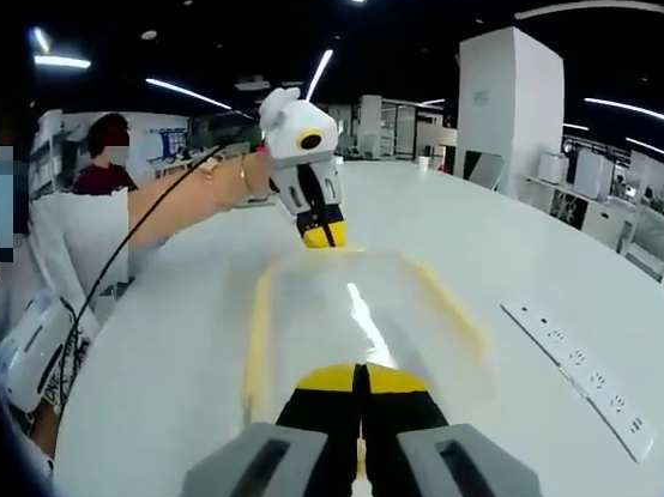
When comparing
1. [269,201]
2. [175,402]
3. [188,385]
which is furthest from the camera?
[269,201]

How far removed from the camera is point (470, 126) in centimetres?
261.7

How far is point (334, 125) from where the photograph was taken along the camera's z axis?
23.9cm

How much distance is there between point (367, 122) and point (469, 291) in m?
6.232

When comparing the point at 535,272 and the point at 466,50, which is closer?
the point at 535,272

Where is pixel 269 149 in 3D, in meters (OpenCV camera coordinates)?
(-0.071, -0.108, 0.256)

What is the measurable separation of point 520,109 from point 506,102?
181mm

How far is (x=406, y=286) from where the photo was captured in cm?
33.4

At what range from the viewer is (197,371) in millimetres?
207

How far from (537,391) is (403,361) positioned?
0.476 feet

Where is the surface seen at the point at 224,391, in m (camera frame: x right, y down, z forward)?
(-0.102, 0.128, 0.190)

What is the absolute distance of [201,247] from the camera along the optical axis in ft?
1.557

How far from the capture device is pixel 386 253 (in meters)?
0.425

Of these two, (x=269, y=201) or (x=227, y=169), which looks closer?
(x=227, y=169)

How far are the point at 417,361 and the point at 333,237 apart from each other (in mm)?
154

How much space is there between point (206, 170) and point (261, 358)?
0.258 metres

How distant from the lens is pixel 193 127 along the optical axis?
5087 mm

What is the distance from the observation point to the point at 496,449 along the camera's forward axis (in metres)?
0.039

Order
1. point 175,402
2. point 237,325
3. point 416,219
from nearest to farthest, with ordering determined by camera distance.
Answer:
point 175,402, point 237,325, point 416,219

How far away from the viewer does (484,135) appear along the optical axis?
2400 millimetres

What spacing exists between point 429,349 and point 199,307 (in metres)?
0.288

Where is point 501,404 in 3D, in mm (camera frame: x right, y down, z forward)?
(145, 138, 154)

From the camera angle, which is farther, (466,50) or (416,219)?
(466,50)
